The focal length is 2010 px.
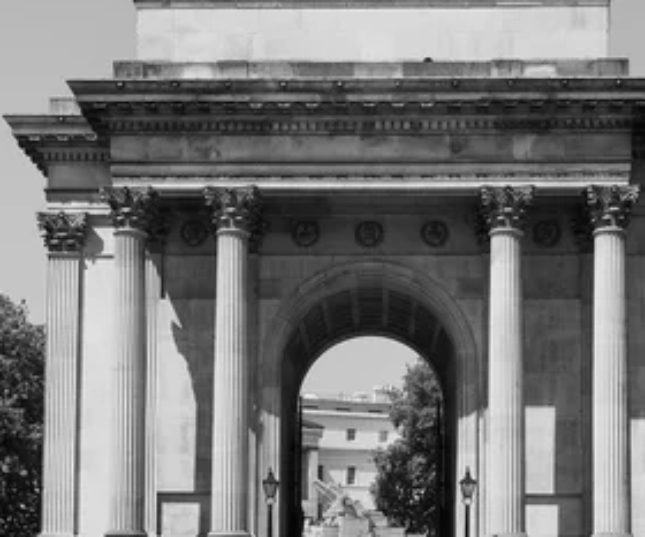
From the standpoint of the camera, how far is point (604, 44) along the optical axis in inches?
2043

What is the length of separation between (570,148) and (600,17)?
5098 mm

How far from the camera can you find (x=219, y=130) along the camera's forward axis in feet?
161

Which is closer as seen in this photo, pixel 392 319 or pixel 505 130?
pixel 505 130

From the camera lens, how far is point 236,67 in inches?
1946

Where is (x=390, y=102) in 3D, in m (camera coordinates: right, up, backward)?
(1.63, 3.99, -48.15)

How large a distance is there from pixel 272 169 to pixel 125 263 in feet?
14.1

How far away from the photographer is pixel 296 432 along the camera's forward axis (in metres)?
57.3

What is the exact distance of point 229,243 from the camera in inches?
1929

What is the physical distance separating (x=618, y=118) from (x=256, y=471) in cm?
1271

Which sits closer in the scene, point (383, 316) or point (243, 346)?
point (243, 346)

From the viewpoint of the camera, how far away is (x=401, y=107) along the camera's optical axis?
158 feet

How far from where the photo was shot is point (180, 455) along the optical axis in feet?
168

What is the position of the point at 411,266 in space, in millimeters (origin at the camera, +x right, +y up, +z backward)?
(2289, 60, -51715)

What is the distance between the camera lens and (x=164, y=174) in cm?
4926

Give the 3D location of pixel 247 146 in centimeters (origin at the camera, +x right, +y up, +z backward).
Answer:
(-183, 299, -4909)

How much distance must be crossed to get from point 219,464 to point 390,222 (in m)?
8.12

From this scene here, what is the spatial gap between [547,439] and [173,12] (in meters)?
14.8

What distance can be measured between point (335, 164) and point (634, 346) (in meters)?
9.30

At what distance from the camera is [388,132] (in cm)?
4879
